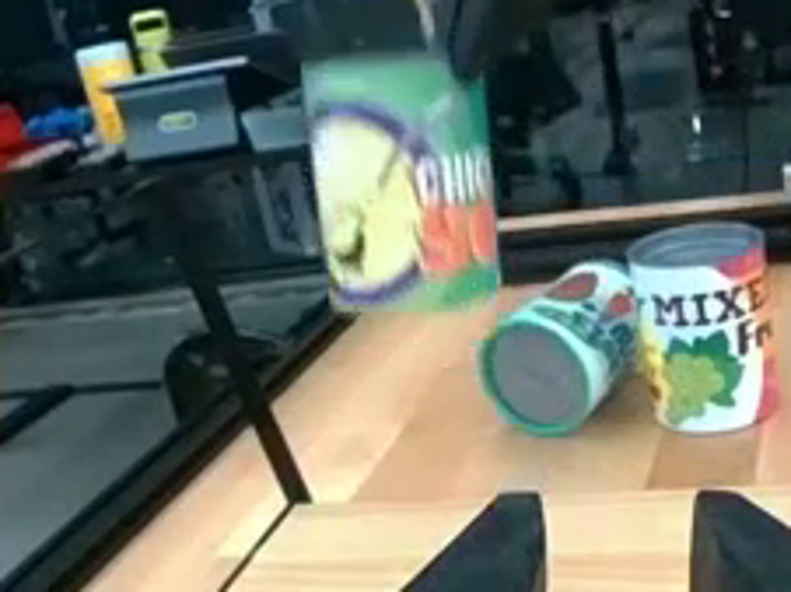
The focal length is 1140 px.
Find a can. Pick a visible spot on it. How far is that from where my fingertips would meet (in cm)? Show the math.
Where the fingertips would meet: pixel (613, 537), depth ≈ 11.0 cm
Can: pixel (701, 260), depth ≈ 51.6 cm
Forward = object depth − fingertip depth = 51.6 − 11.0 = 40.6 cm
Right of the fingertips ≈ 7.8 cm
Down from the fingertips ≈ -5.5 cm
Total distance = √(forward² + right² + down²) = √(40.6² + 7.8² + (-5.5)²) = 41.7 cm
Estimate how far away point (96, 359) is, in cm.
354.3
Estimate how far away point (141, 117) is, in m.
2.15
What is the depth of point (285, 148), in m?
2.06
